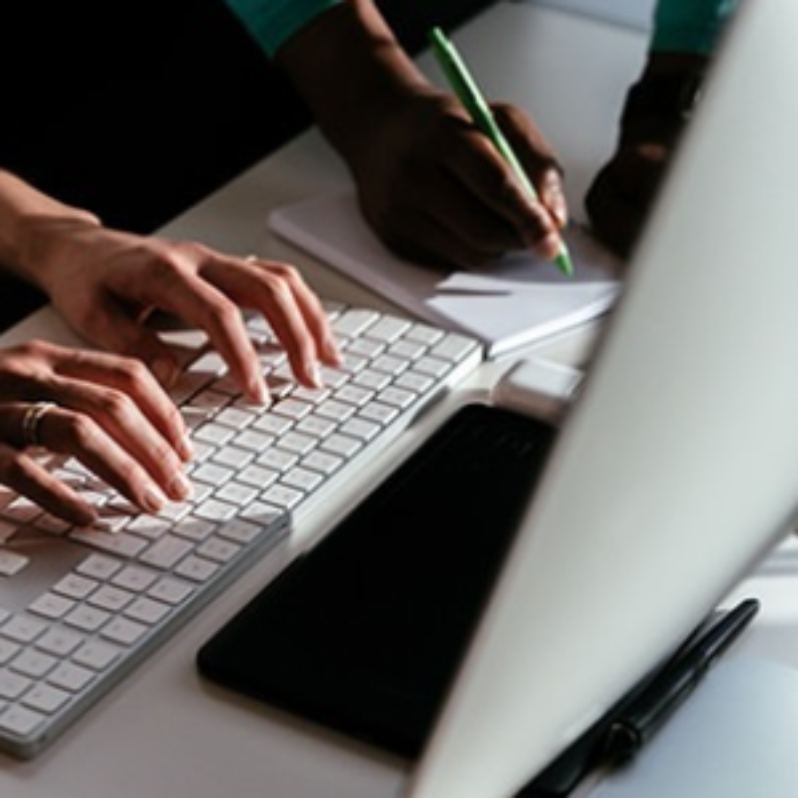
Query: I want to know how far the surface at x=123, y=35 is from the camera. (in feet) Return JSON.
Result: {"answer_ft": 7.2}
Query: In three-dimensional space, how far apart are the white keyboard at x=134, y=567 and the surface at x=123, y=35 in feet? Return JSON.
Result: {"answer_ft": 2.6}
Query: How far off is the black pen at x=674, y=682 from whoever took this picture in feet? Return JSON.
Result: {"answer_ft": 4.6}
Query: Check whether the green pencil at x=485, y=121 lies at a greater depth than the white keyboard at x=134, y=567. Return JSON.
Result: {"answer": true}
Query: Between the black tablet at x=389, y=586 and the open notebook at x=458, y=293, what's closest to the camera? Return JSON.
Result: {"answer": "black tablet"}
